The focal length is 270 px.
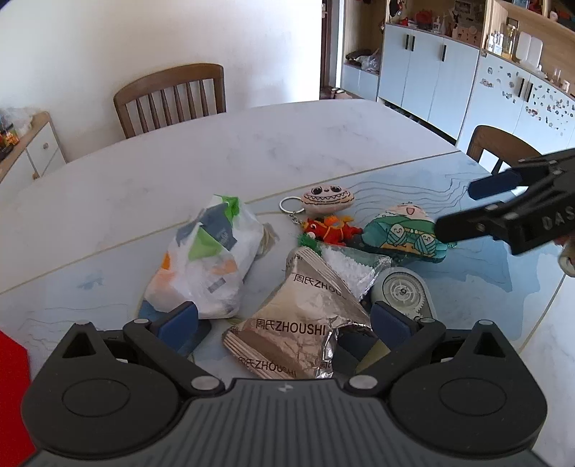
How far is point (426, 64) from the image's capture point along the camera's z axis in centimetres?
161.0

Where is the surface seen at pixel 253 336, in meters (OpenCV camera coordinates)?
(-0.021, 0.065, 0.171)

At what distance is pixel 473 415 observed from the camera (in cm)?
3.7

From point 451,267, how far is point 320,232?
0.463ft

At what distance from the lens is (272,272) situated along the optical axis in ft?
0.776

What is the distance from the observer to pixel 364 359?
160 millimetres

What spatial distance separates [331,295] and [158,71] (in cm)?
106.0

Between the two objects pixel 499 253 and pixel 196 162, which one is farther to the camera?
pixel 196 162

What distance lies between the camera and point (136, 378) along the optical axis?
0.178 feet

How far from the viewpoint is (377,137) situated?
1.383 feet

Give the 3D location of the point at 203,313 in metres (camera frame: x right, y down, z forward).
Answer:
(-0.060, 0.055, 0.188)

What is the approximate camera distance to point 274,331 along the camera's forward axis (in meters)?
0.162

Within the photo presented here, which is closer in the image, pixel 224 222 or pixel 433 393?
pixel 433 393

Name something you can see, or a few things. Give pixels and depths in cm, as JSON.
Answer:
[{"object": "white gear wheel", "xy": [403, 291], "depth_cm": 20.2}]

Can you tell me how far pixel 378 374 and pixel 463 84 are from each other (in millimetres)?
2205

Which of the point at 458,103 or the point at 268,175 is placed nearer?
the point at 268,175

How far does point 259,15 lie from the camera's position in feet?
2.811

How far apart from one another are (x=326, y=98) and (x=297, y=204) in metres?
2.745
